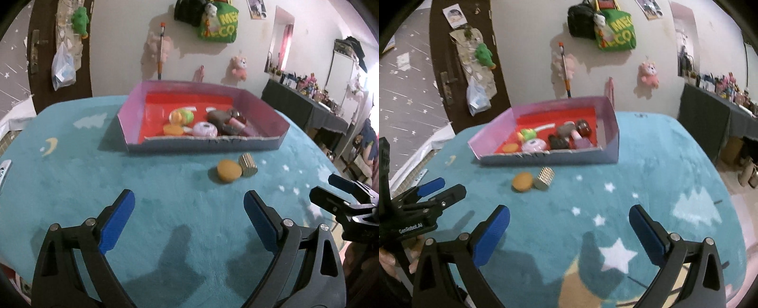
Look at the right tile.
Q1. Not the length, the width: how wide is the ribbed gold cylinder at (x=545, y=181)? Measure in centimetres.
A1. 2.4 centimetres

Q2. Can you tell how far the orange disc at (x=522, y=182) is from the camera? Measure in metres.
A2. 0.227 metres

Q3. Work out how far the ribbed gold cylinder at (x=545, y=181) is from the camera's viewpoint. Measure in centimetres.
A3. 21.5 centimetres

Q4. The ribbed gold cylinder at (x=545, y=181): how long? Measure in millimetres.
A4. 39 millimetres

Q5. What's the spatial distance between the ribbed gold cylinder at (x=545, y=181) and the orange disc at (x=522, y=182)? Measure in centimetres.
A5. 4.1 centimetres

